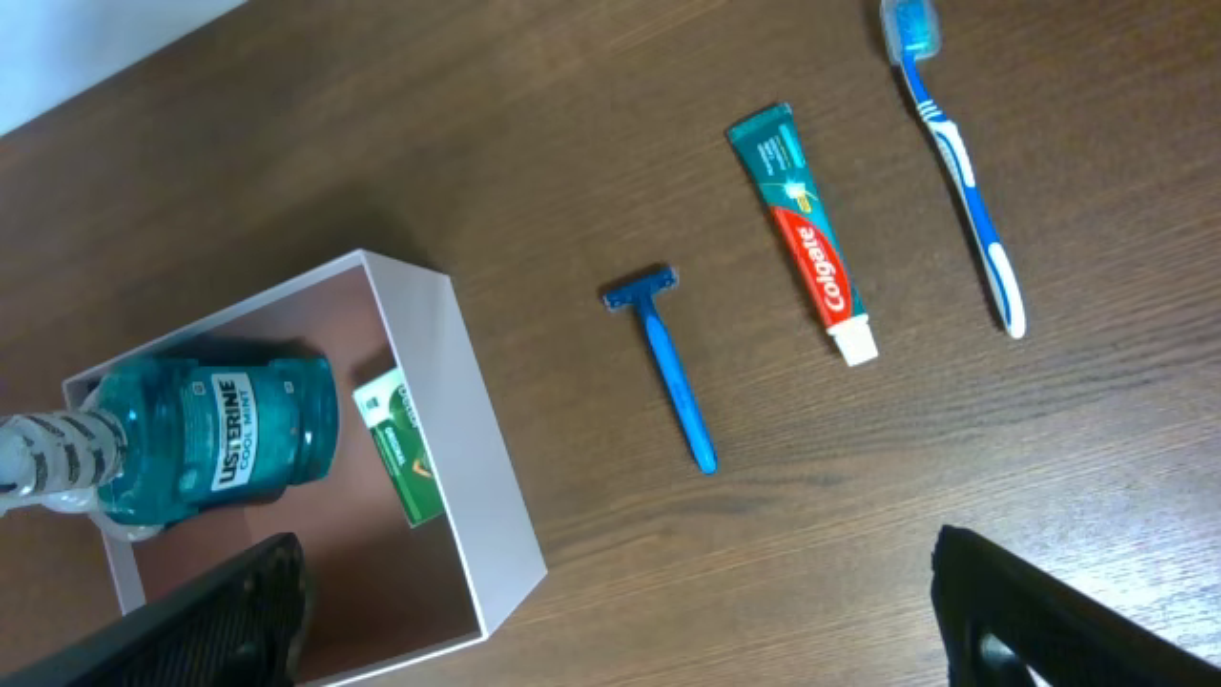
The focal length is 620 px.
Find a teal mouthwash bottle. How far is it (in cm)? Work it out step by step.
Location: (197, 437)
Endpoints: (168, 359), (168, 523)
Size in pixels = 523 − 359 = 164 px
Actual size ≈ 7.5 cm
Distance from the camera = focal length × actual size / size in pixels = 620 × 7.5 / 164 = 28.4 cm
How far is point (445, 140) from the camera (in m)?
0.389
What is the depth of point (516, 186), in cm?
37.8
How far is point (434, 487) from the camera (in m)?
0.350
